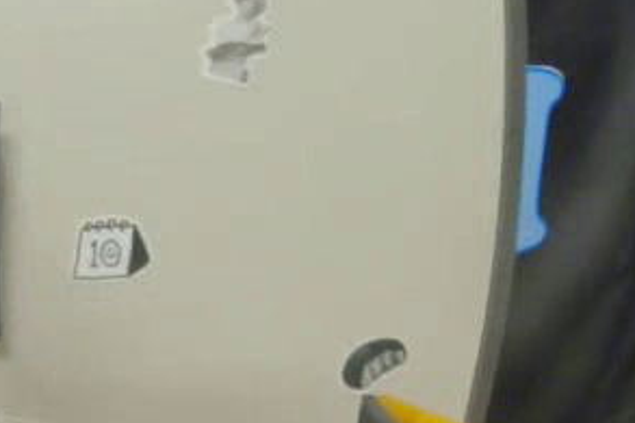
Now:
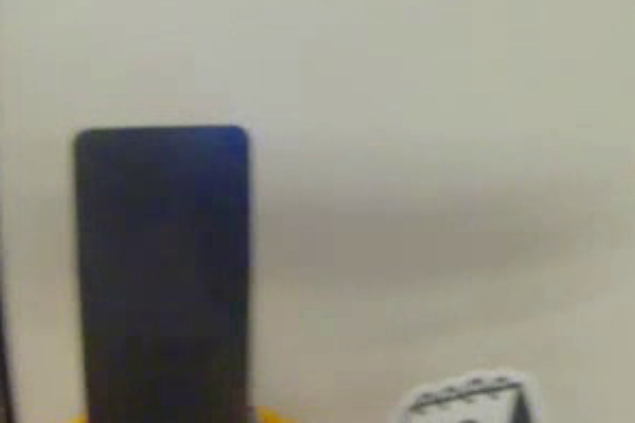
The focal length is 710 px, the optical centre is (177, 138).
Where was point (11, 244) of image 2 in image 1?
out of view
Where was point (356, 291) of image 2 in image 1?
[52, 173]
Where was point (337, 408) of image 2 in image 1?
[45, 224]
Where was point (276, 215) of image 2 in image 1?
[19, 139]
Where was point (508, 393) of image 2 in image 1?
[125, 227]
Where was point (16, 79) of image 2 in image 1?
out of view
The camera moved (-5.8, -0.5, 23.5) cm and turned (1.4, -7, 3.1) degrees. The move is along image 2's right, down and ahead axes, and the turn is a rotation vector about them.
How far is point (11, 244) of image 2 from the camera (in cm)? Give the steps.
In image 1: out of view, so can't triangulate
Depth by eye ≈ 14.6 cm
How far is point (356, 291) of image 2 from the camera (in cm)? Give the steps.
In image 1: (52, 173)
Lens distortion: too large to triangulate
Depth by eye ≈ 14.9 cm
